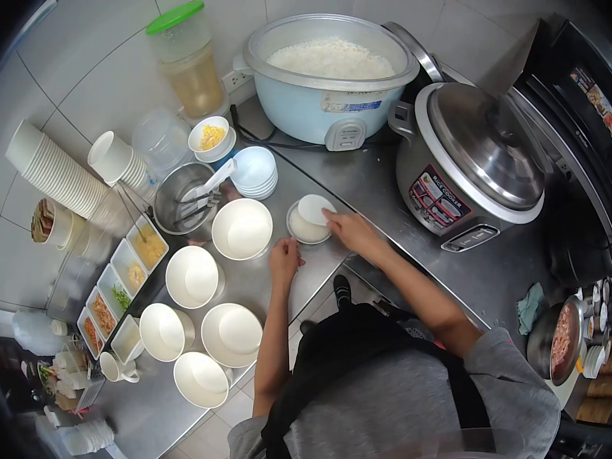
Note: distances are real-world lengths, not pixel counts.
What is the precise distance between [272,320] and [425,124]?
1.509ft

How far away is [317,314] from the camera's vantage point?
1.316m

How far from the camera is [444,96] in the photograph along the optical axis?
362 millimetres

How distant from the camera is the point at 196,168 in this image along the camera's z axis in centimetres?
50.5

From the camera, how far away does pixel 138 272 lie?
0.489 meters

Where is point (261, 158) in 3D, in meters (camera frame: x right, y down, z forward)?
(-0.103, -0.165, 0.522)

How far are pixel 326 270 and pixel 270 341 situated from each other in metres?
0.226

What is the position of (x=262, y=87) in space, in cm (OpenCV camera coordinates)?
(-12.0, -37.2, 53.1)

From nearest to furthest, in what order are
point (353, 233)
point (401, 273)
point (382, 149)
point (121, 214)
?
1. point (401, 273)
2. point (353, 233)
3. point (121, 214)
4. point (382, 149)

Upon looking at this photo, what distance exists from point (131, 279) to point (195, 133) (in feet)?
1.341

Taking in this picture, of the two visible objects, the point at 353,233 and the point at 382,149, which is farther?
the point at 382,149

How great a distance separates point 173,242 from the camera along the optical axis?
18.86 inches

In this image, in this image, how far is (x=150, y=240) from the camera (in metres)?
0.496

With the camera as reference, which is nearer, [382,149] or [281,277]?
[281,277]

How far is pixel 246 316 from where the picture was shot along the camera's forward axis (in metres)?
0.448

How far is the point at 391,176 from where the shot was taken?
0.616m

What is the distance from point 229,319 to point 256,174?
330mm

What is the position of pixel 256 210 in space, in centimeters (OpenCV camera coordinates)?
(-10.8, -4.2, 50.8)

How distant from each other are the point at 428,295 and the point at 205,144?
581 mm

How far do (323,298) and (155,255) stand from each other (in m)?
1.010

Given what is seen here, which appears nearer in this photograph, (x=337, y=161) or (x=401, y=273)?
(x=401, y=273)

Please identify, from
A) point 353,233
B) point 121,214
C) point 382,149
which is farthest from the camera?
point 382,149

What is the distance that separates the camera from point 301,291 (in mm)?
539
